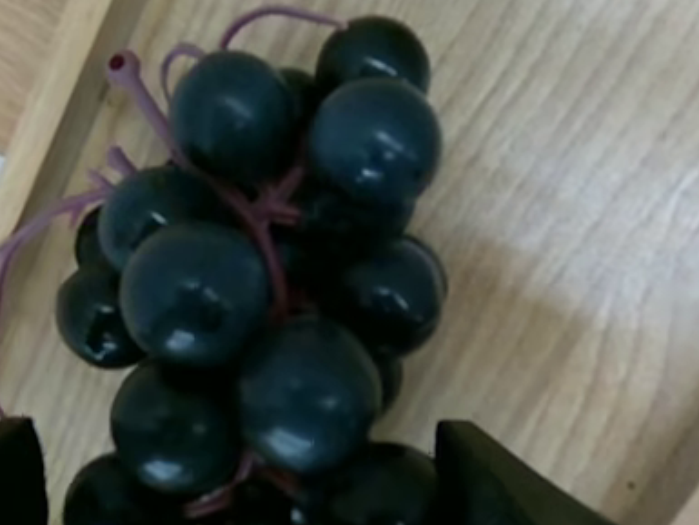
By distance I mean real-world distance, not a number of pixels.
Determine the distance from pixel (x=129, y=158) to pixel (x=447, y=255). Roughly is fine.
Around 72mm.
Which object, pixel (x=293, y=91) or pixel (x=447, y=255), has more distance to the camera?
Pixel (x=447, y=255).
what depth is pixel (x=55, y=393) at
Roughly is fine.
Around 166mm.
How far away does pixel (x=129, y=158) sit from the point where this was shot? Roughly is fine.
Around 152mm.
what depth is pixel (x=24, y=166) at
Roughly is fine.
Around 141mm.
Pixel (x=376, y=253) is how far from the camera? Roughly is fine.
Around 114mm.
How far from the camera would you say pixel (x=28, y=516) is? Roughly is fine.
Around 111mm.
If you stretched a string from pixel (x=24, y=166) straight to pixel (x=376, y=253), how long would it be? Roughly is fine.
Around 78mm.
